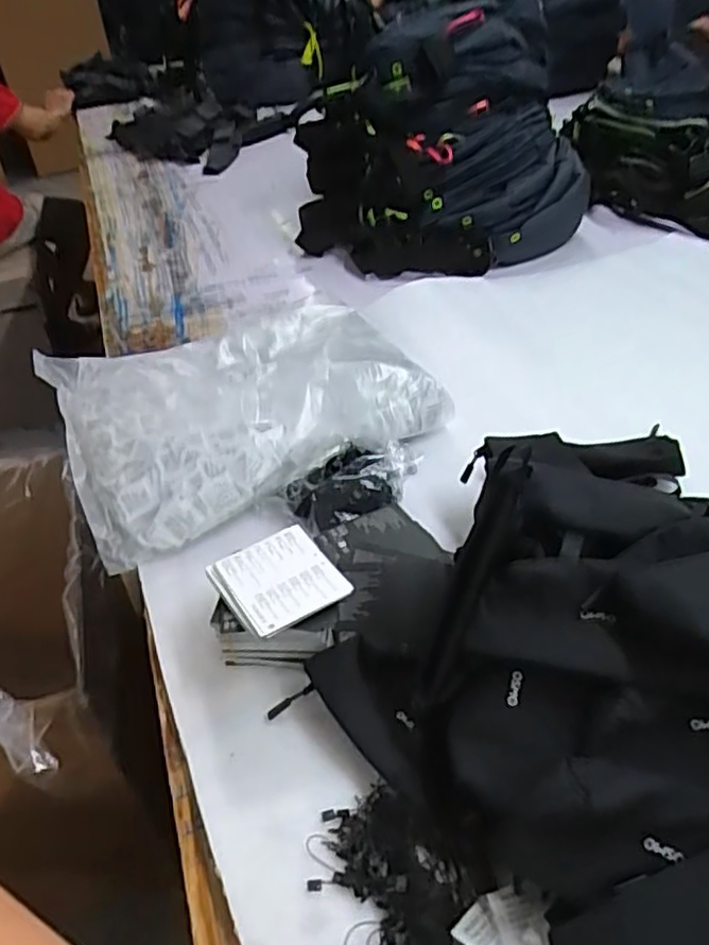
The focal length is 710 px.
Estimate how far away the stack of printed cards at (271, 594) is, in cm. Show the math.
Edges: (211, 585), (352, 585)
True size: about 13.1 cm
Size in pixels = 352 - 211 = 141 px
Distance from the camera = focal length * true size / size in pixels = 710 * 13.1 / 141 = 66.0 cm
